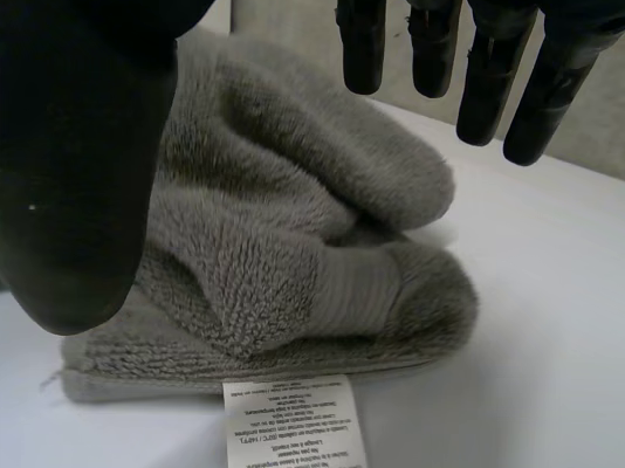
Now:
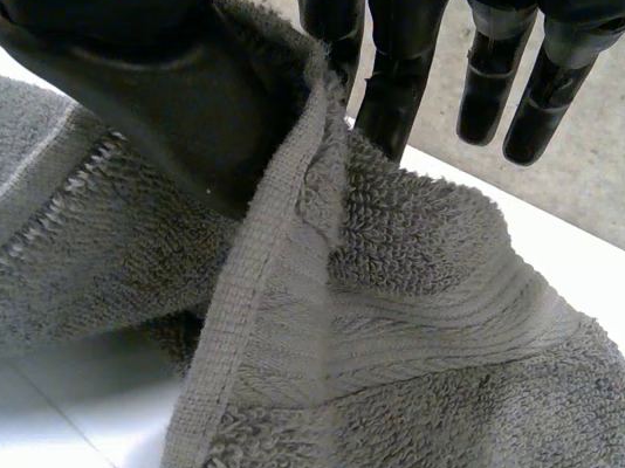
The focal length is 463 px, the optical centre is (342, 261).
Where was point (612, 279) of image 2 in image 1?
out of view
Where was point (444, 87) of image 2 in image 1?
[605, 98]
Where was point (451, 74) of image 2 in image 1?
[614, 84]
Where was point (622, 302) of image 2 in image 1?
out of view
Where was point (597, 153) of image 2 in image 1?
out of view
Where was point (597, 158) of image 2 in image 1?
out of view
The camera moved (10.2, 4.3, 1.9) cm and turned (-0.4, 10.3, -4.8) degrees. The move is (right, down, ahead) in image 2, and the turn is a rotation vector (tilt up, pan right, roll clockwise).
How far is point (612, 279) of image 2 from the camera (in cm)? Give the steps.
Same point in image 1: out of view, so can't triangulate
Depth by eye ≈ 48.4 cm
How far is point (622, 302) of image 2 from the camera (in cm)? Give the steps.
Same point in image 1: out of view, so can't triangulate
Depth by eye ≈ 45.7 cm
